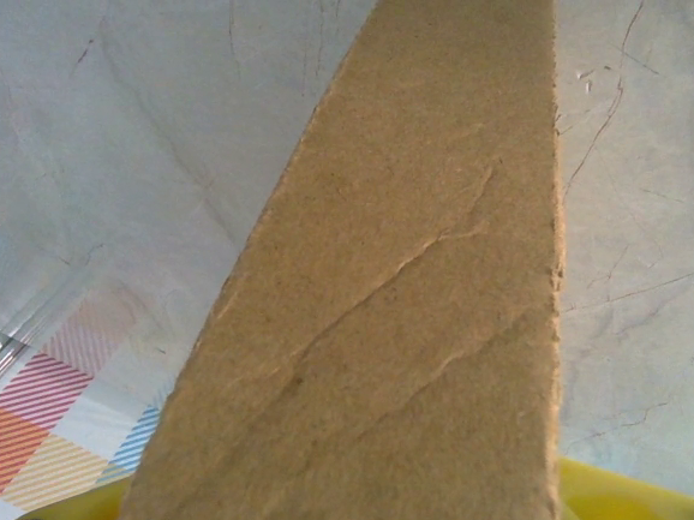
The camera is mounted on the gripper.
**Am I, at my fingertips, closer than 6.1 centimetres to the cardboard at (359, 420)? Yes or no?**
Yes

